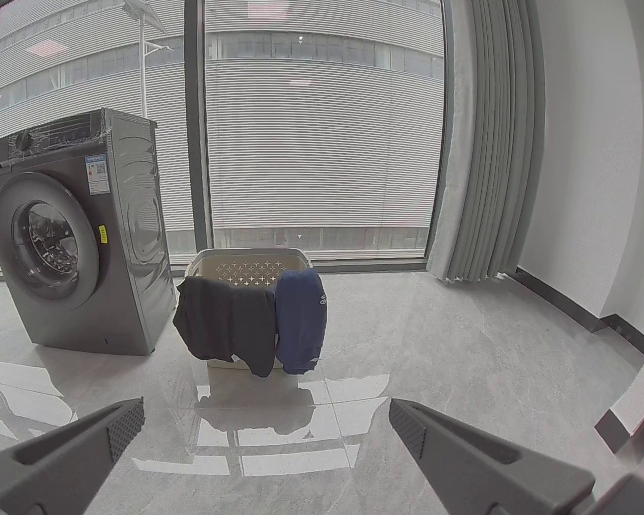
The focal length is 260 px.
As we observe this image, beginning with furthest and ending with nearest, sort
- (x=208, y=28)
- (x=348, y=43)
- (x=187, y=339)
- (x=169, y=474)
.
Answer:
(x=348, y=43), (x=208, y=28), (x=187, y=339), (x=169, y=474)

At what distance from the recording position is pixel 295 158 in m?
1.422

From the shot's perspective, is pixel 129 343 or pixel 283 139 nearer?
pixel 129 343

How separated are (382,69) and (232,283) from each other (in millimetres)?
1432

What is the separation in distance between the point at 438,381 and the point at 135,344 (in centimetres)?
107.3

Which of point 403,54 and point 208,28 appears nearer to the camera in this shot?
point 208,28

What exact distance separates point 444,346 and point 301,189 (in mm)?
1071

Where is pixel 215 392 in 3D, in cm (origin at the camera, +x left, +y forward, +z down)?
(31.3, 71.0, 41.9)

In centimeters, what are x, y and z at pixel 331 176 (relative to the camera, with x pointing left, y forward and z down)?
(-6.1, 151.3, -46.2)

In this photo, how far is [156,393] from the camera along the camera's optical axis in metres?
0.653

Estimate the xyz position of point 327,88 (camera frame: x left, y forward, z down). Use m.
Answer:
(-0.062, 1.329, -0.919)

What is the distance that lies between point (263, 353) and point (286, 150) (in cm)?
109.8

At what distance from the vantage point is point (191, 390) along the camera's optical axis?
2.288 feet

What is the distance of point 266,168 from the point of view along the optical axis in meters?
1.399

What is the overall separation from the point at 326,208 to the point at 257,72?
0.853m

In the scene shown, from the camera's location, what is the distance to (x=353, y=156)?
1504 millimetres

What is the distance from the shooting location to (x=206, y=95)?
117.0 cm

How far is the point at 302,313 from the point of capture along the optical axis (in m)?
0.715

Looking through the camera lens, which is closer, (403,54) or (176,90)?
(176,90)

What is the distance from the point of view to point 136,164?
699 mm

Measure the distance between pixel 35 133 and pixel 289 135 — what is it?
1163 millimetres

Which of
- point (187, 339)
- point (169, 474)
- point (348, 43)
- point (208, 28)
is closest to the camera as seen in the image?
point (169, 474)

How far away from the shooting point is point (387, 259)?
1789mm
